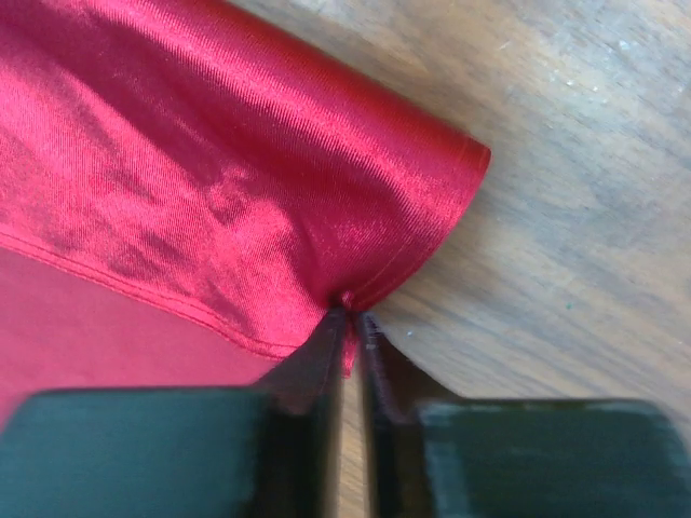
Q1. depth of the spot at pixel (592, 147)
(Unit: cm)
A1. approximately 10.9 centimeters

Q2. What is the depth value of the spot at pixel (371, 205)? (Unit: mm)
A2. approximately 118 millimeters

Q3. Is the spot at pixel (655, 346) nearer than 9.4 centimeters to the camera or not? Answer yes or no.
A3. no

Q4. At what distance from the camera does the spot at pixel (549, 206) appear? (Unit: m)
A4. approximately 0.119 meters

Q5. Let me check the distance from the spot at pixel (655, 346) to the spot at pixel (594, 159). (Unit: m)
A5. approximately 0.070 meters

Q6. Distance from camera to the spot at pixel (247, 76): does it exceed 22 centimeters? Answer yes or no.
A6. no

